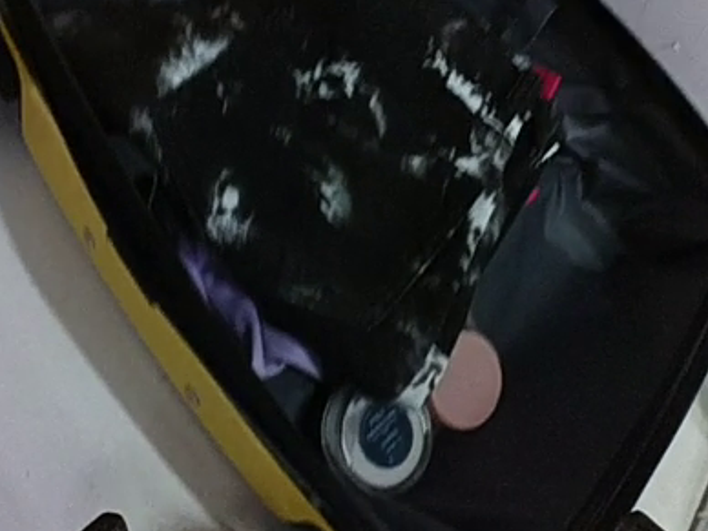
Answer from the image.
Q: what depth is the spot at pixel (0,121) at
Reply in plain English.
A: The spot at pixel (0,121) appears at a camera distance of 0.317 metres.
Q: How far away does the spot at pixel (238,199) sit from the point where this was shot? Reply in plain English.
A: The camera sees the spot at pixel (238,199) at a depth of 0.272 metres.
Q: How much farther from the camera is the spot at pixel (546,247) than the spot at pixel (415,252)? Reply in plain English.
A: Relative to the camera, the spot at pixel (546,247) is deeper than the spot at pixel (415,252) by 0.124 metres.
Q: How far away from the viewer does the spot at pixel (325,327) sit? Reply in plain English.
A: The distance between the lens and the spot at pixel (325,327) is 0.275 metres.
